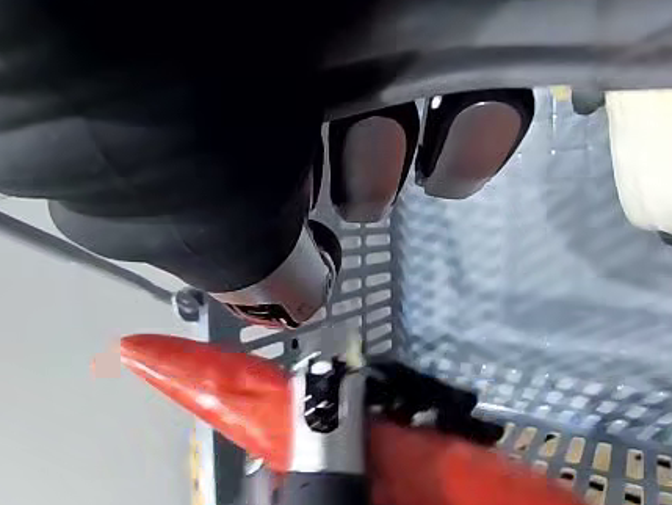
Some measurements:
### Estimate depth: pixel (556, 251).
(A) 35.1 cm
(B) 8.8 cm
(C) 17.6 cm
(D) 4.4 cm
(A) 35.1 cm

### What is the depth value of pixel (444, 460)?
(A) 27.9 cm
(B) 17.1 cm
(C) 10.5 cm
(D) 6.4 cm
(B) 17.1 cm

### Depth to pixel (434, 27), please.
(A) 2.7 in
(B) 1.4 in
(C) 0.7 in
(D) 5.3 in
(A) 2.7 in

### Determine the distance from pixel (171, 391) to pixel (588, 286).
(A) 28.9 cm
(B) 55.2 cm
(A) 28.9 cm

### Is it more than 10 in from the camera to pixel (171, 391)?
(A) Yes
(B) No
(B) No

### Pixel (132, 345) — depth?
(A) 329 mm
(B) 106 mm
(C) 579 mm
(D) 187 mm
(D) 187 mm

